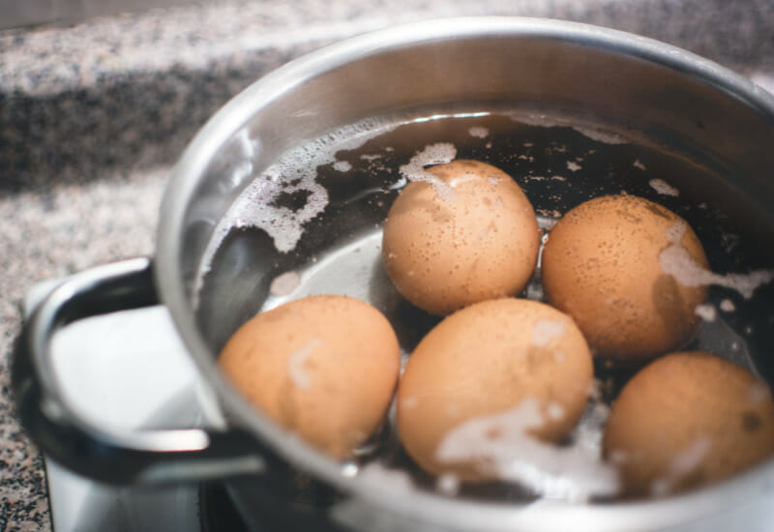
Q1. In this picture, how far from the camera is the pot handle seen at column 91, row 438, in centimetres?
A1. The pot handle seen at column 91, row 438 sits about 17.2 cm away.

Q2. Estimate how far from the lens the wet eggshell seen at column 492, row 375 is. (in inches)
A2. Estimated at 8.4 in.

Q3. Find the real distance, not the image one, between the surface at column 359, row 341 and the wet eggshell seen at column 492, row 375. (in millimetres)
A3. Best guess: 39 mm.

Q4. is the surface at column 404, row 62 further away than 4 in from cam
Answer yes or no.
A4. yes

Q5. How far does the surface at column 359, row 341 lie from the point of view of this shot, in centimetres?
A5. The camera is 22.8 cm from the surface at column 359, row 341.

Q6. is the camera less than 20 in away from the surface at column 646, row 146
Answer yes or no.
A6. yes

